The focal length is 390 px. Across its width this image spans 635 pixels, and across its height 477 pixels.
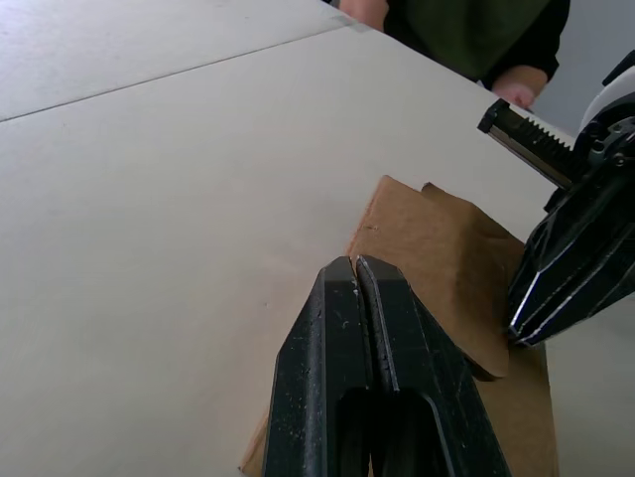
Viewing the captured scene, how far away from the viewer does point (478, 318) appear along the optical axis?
0.106 metres

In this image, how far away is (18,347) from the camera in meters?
0.124

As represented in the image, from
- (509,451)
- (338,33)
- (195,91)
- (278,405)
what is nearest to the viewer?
(278,405)

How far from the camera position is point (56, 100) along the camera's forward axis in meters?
0.225

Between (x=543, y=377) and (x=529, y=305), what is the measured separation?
0.062ft

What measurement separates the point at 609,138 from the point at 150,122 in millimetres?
234

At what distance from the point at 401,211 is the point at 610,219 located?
59mm

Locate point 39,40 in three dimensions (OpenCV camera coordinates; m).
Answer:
(-0.191, -0.133, 0.265)

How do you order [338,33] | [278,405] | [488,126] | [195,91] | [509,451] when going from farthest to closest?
[338,33] → [195,91] → [488,126] → [509,451] → [278,405]

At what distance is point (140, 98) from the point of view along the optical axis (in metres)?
0.253

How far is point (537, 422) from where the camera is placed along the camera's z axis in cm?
9.3

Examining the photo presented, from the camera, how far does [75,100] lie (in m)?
0.233

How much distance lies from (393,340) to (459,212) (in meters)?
0.090

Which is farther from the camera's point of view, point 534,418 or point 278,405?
point 534,418

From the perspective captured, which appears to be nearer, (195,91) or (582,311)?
(582,311)

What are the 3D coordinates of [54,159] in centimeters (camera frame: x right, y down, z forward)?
(-12.9, -3.7, 19.0)

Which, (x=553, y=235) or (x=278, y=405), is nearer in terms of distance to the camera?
(x=278, y=405)

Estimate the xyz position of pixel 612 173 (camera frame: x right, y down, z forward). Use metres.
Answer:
(0.088, -0.018, 0.114)

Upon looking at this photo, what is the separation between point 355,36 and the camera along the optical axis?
521mm

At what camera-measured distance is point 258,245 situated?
19.0cm

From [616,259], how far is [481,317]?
36 mm

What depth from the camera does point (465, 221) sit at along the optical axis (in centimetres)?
13.6

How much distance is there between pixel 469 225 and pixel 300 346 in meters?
0.092
